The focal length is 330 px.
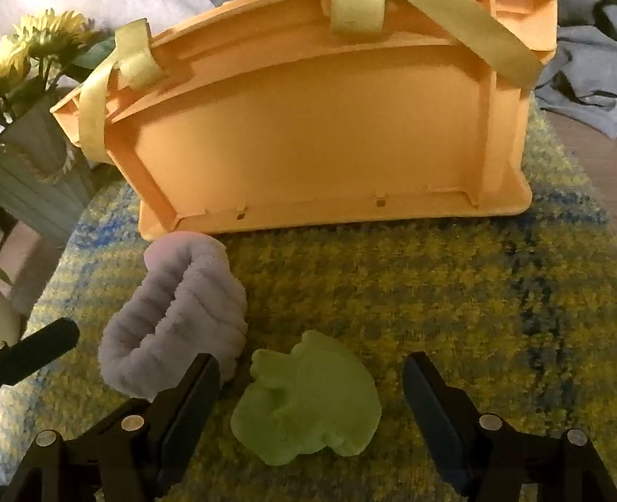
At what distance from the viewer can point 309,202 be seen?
0.673ft

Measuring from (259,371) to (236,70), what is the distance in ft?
0.424

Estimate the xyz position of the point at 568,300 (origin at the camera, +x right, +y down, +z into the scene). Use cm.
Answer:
(13.9, 2.5, 13.2)

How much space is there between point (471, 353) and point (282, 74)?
0.158m

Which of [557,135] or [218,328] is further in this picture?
[557,135]

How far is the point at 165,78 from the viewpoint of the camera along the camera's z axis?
0.130m

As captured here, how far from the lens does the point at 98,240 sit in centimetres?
28.1

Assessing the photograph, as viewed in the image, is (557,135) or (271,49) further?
(557,135)

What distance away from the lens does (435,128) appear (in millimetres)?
151

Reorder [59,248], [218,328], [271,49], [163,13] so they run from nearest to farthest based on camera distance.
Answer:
[271,49]
[218,328]
[163,13]
[59,248]

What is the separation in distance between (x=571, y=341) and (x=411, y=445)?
3.77 inches

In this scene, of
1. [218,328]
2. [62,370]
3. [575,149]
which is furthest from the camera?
[575,149]

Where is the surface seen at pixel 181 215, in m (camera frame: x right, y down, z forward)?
(-0.095, -0.027, 0.231)

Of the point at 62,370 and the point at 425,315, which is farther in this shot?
the point at 62,370

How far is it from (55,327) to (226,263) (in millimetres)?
99

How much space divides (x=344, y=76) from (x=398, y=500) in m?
0.187

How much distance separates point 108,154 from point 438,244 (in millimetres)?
207

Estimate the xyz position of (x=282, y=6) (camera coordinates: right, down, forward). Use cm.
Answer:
(-1.0, -9.8, 10.3)

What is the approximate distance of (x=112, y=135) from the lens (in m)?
0.163

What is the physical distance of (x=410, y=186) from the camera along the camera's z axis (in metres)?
0.185

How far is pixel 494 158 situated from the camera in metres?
0.154

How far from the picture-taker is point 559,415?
0.100 m

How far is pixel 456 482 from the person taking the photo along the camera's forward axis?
59mm
